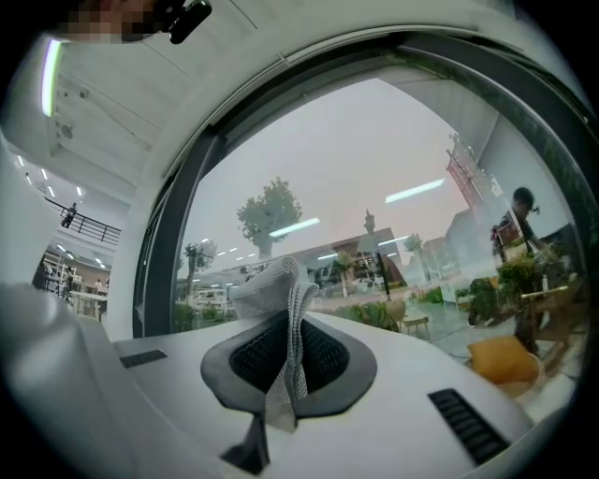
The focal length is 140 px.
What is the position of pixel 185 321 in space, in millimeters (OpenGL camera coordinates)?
(-531, -391, -513)

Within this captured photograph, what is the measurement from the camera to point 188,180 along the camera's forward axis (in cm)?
73.9

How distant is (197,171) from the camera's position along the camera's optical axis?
80.7 cm

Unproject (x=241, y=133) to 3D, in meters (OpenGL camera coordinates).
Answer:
(-0.507, 0.963, -1.050)

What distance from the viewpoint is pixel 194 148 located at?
0.81 m

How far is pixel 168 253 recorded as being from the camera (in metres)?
0.56

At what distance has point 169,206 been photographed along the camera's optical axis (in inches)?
24.05

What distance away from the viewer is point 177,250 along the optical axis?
0.60m

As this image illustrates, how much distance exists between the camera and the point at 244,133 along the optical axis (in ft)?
3.42

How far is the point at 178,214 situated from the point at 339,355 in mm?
919

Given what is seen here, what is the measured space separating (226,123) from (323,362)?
153.2cm

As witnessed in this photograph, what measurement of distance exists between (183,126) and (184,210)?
3.159 ft

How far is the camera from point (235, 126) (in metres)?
0.99

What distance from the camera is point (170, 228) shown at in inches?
23.42

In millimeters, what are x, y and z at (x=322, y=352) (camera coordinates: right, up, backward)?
(18, -79, -82)
